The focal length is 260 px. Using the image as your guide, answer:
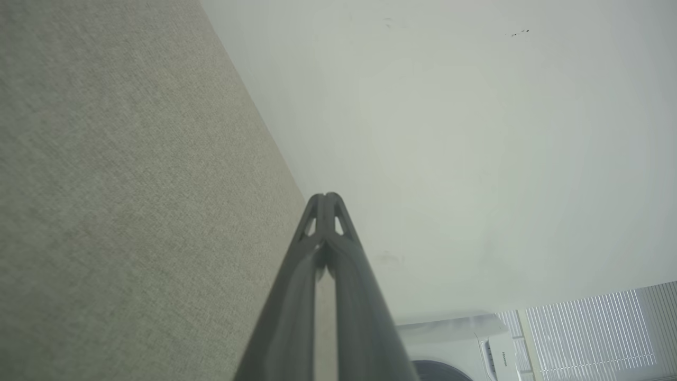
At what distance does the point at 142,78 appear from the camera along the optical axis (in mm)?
188

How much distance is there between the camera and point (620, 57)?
0.506 meters

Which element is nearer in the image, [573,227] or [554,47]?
[554,47]

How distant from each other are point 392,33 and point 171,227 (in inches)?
20.65

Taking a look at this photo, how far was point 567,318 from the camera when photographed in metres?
0.990

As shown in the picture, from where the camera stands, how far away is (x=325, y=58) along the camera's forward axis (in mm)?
550

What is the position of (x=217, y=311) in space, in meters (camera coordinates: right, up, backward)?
(-0.095, -0.103, -0.201)

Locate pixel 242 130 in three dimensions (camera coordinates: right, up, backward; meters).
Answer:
(-0.117, 0.061, -0.318)

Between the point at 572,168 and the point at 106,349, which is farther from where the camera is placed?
the point at 572,168

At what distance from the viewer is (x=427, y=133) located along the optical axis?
0.642 m

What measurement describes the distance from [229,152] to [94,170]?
14.1 cm

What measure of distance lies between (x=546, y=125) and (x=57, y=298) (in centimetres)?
84.0

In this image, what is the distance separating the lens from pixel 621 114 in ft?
1.846

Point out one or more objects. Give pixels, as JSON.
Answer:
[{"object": "white appliance", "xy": [455, 343]}]

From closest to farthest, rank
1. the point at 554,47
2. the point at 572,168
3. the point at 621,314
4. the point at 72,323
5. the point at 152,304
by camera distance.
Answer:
1. the point at 72,323
2. the point at 152,304
3. the point at 554,47
4. the point at 572,168
5. the point at 621,314

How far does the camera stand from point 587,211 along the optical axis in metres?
0.729

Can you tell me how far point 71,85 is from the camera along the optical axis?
0.139 meters

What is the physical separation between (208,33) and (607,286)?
1354mm
